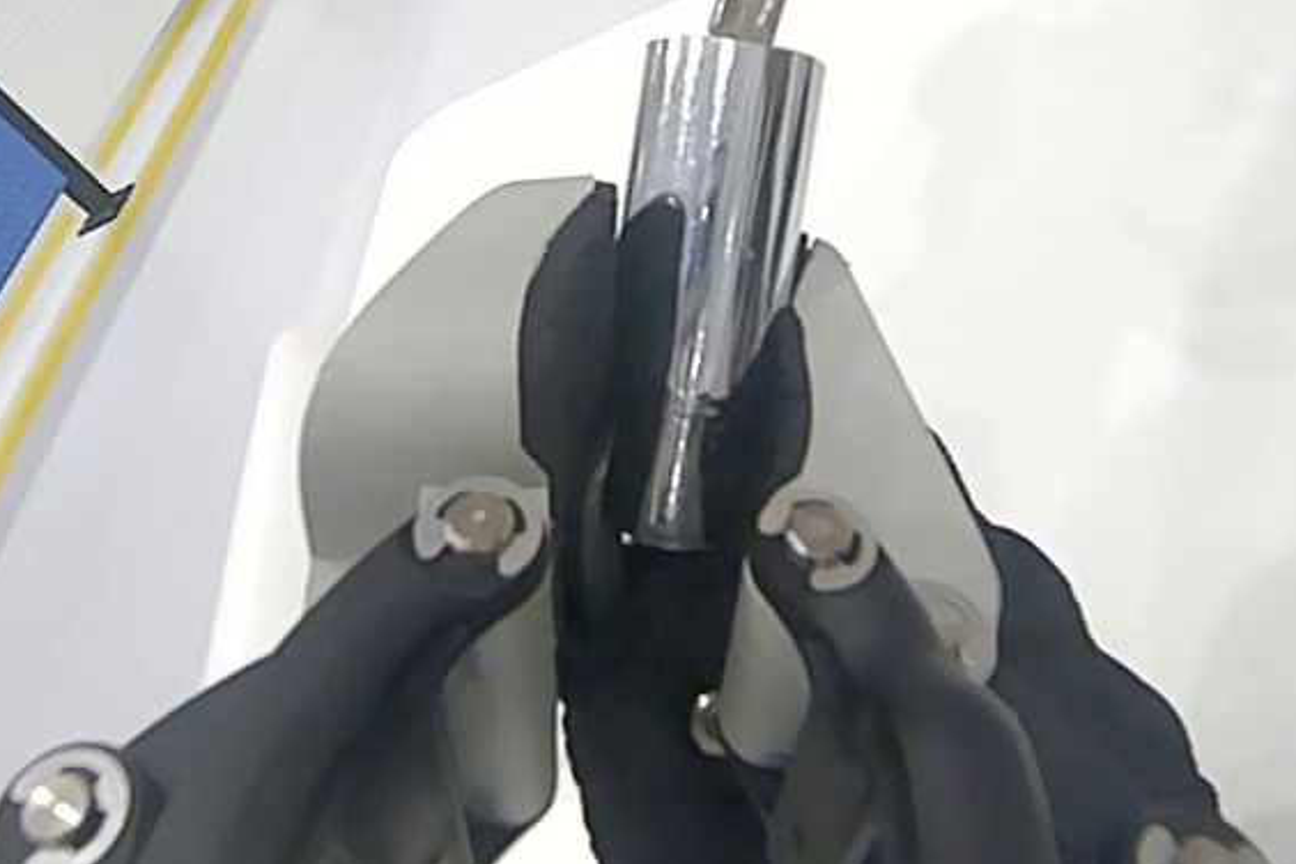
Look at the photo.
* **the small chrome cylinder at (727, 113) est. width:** 0.6 in
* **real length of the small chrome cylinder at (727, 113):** 2.0 in
